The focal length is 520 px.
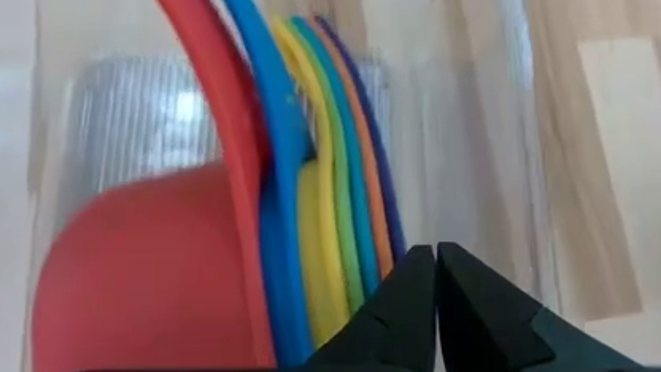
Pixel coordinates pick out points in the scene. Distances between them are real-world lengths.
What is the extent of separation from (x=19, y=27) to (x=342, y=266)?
7.67 inches

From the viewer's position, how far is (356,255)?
0.101m

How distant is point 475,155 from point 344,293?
11.8cm

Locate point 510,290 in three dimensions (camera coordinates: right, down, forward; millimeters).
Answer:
(28, 16, 78)

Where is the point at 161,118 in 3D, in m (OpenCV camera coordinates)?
(-0.065, -0.026, 0.209)

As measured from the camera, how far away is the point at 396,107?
203 mm

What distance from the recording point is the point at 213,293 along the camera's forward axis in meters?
0.100

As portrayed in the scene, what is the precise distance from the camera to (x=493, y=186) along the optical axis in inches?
7.58

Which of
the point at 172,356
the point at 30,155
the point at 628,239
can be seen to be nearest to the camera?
the point at 172,356

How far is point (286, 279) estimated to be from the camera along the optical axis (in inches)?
3.71

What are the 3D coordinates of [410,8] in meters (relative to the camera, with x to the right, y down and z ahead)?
(0.034, -0.075, 0.215)

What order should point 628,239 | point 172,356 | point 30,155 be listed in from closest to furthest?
point 172,356 → point 628,239 → point 30,155

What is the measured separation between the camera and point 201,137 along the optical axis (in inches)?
8.12

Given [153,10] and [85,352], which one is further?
[153,10]

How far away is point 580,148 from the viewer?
195 millimetres

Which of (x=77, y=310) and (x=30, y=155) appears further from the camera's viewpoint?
(x=30, y=155)

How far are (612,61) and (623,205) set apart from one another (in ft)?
0.206

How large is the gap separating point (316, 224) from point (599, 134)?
149 mm

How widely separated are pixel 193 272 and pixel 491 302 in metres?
0.057

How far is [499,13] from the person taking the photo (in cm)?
21.2

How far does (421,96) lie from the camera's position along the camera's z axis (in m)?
0.204

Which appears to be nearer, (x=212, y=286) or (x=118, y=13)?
(x=212, y=286)

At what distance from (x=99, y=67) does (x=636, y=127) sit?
0.218 metres
